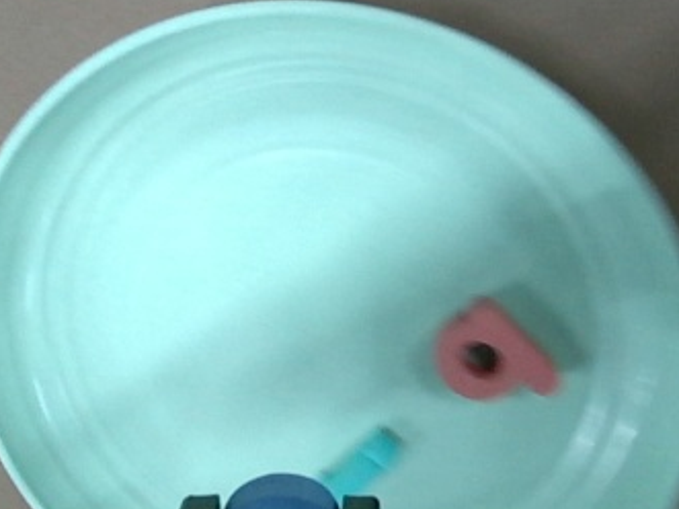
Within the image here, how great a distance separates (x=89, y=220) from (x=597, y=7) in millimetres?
142

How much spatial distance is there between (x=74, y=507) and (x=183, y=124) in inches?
4.85

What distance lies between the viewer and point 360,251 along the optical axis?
0.698 ft

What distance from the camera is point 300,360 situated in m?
0.227

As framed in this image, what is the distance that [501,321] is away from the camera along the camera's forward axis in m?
0.207

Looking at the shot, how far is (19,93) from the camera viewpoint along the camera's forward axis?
0.711ft

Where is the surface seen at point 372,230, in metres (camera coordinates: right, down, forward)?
(0.009, -0.006, 0.210)

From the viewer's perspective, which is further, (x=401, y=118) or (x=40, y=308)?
(x=40, y=308)

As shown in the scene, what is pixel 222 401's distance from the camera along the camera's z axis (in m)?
0.236

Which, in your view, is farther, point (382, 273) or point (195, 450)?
point (195, 450)

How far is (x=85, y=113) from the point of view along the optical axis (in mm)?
197

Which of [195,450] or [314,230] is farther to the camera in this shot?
[195,450]

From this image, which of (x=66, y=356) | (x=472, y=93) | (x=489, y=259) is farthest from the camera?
(x=66, y=356)

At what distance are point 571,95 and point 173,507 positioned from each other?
0.551 feet

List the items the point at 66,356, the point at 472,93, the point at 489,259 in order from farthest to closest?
1. the point at 66,356
2. the point at 489,259
3. the point at 472,93

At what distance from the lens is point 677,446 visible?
0.202 m

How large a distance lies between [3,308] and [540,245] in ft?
0.484

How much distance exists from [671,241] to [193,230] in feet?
0.396

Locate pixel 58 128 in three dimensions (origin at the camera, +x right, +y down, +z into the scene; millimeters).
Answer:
(-71, -32, 198)

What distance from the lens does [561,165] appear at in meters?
0.185

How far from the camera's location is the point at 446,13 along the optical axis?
19.3 cm

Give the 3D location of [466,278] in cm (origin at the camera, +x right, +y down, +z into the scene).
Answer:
(3.3, 0.6, 21.1)

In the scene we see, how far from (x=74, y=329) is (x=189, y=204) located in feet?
0.173
